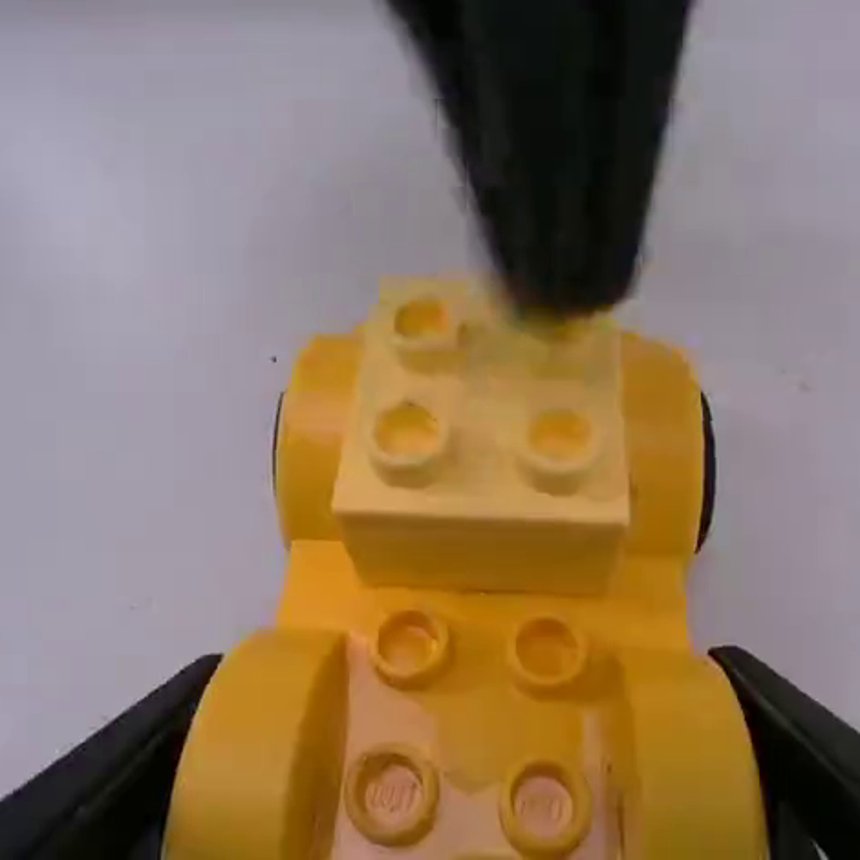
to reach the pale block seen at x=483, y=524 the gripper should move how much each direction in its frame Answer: 0.1 cm to the right, 2.9 cm up and 0.4 cm back
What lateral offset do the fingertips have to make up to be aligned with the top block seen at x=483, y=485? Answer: 0.1 cm to the right
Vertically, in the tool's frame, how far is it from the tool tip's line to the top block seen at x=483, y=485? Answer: 3.3 cm up
